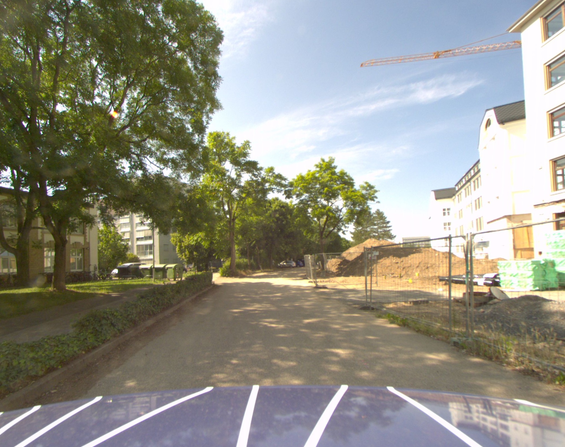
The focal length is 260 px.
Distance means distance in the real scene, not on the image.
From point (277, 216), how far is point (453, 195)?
58.7 meters

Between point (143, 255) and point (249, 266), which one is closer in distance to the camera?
point (249, 266)

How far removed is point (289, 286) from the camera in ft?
56.2

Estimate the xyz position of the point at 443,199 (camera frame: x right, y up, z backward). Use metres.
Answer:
(42.91, 5.85, -76.95)

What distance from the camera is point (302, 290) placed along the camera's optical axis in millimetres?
15109

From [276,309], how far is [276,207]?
28635 mm

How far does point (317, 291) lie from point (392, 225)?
3007 inches

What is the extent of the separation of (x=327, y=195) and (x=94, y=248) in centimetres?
2446

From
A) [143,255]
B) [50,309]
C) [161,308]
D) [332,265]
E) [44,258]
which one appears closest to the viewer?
[161,308]

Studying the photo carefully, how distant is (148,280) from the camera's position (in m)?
20.7

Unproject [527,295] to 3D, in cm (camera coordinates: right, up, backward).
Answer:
(1033, -312, -1200)

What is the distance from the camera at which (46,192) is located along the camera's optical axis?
9.24 m

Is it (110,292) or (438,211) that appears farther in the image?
(438,211)

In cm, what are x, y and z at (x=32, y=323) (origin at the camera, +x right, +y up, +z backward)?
(-691, -270, -628)

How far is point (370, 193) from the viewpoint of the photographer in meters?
25.6

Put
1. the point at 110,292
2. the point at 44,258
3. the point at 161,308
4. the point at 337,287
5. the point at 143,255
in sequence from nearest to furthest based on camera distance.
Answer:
the point at 161,308 < the point at 110,292 < the point at 337,287 < the point at 44,258 < the point at 143,255

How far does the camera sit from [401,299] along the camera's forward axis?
448 inches

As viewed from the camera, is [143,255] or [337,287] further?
[143,255]

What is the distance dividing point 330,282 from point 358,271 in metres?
5.89

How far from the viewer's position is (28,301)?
9.33 metres

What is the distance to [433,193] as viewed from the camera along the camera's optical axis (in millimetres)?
81721

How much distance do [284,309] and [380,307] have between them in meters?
3.20

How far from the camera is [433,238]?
83607 millimetres
